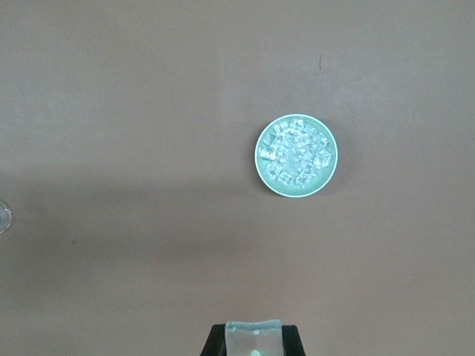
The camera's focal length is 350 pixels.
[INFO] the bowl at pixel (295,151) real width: 135 mm
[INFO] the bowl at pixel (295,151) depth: 584 mm
